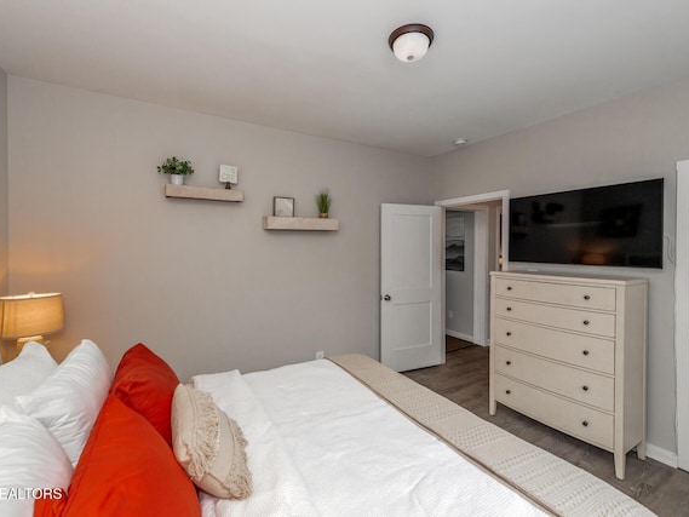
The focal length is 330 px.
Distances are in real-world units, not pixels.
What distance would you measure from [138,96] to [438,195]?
314 centimetres

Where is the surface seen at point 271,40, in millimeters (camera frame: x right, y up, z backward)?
(-403, 1205, -1808)

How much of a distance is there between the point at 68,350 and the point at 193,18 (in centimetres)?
237

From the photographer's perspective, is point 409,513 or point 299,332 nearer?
point 409,513

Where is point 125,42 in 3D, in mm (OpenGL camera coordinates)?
(-1233, 1211, -1829)

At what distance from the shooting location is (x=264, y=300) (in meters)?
3.08

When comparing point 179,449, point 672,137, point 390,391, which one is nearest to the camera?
point 179,449

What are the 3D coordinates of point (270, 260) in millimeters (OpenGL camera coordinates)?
(-705, -24, -3114)

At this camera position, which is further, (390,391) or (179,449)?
(390,391)

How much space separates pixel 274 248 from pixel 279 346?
0.95 meters

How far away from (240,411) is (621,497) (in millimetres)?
1507

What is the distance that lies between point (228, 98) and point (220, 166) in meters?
0.57

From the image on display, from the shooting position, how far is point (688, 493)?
77.2 inches

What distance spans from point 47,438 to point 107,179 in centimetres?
217

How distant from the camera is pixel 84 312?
2399 mm

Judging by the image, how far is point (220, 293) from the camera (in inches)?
114

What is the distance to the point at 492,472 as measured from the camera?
1.20 m

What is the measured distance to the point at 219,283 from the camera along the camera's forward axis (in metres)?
2.88

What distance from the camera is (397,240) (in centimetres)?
372

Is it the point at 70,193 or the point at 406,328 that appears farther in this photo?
the point at 406,328

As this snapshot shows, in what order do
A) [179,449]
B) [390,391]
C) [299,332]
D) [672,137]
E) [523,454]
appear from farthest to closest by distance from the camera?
[299,332] > [672,137] > [390,391] > [523,454] > [179,449]

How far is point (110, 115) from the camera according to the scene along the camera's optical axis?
245cm

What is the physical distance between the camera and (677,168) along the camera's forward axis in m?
2.19
